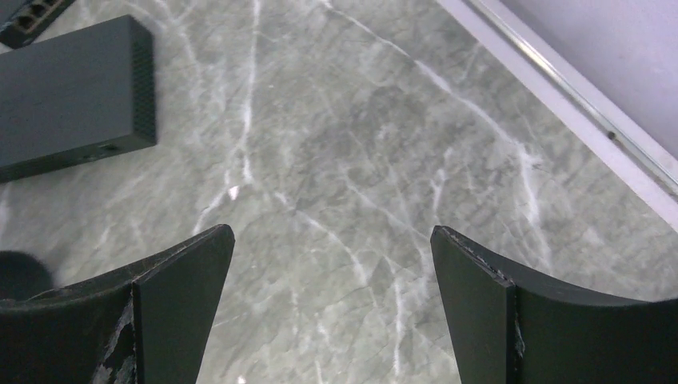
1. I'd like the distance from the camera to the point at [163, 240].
24.8 centimetres
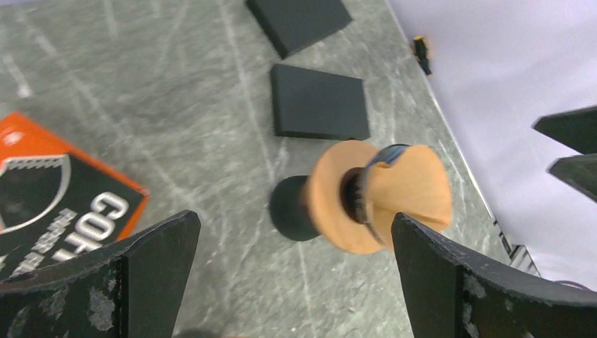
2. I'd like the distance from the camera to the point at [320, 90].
50.8 centimetres
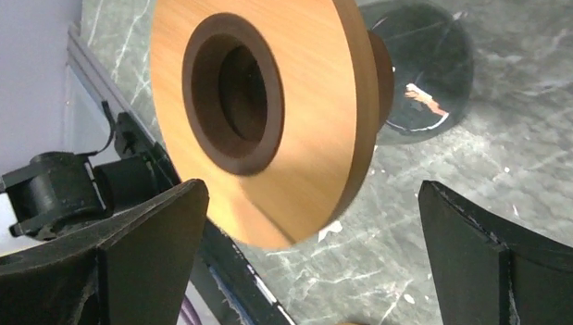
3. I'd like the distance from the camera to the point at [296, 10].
11.9 centimetres
